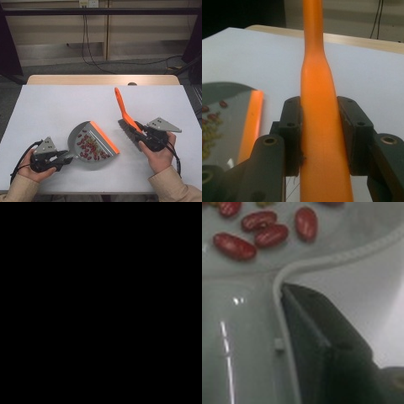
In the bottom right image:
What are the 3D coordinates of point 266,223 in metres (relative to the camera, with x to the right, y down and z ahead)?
(-0.015, -0.033, 0.170)

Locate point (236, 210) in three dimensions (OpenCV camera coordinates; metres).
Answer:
(-0.028, -0.039, 0.170)

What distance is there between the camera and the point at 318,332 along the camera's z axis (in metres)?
0.083

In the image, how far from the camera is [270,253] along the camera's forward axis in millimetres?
167

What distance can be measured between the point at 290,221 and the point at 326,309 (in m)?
0.095

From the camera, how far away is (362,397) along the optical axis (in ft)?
0.255

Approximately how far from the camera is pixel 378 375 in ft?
0.255

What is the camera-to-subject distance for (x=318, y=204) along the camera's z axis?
18.9 cm

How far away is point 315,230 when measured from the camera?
17.5 centimetres

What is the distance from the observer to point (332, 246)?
0.579 ft

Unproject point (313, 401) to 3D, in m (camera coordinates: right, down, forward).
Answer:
(0.002, 0.019, 0.081)

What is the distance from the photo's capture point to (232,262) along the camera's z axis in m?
0.159

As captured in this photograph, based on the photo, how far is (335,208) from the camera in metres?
0.191
